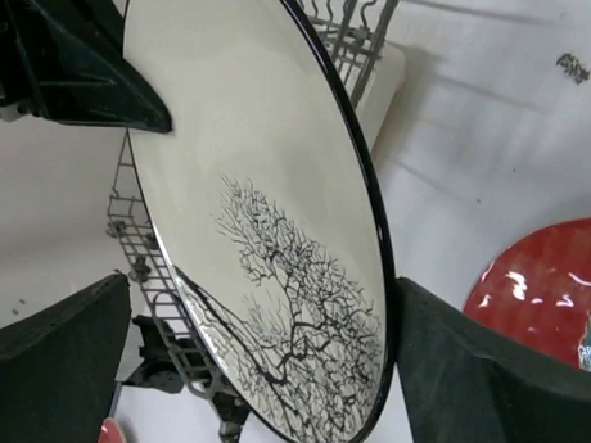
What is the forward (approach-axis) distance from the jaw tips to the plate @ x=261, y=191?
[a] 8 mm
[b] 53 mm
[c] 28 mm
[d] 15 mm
[b] 53 mm
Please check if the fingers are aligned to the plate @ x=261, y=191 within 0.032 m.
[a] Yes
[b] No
[a] Yes
